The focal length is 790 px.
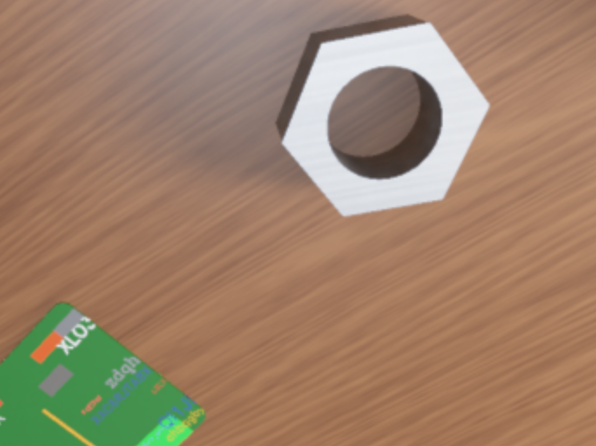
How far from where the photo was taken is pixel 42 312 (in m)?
0.205

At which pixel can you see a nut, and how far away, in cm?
(422,145), 18.7 cm

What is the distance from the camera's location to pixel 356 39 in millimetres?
170

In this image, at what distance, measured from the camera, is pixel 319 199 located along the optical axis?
7.99 inches

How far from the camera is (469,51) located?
19.5 centimetres

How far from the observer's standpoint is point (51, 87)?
0.186 metres

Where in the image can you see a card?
[47, 443]

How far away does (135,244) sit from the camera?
20.2 cm

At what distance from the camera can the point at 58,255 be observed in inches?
7.89

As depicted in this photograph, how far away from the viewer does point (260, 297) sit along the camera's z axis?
8.28 inches
